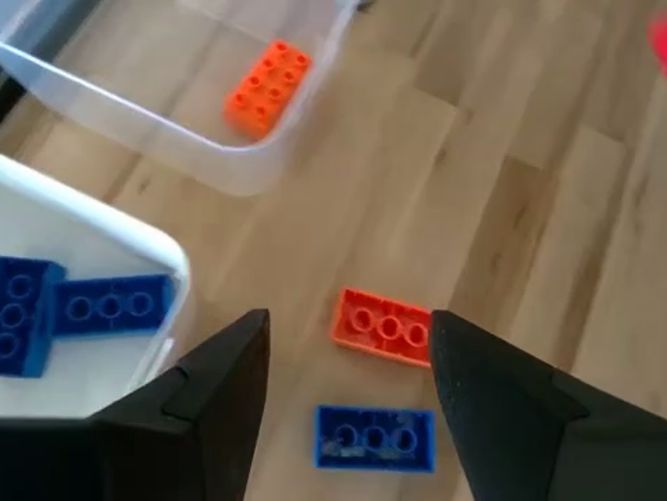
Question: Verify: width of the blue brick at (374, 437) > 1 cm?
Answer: yes

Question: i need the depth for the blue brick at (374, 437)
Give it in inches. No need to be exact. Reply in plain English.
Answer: The blue brick at (374, 437) is at a depth of 10 in.

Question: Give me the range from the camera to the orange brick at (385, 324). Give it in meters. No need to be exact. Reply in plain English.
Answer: In this image, the depth of the orange brick at (385, 324) is roughly 0.26 m.

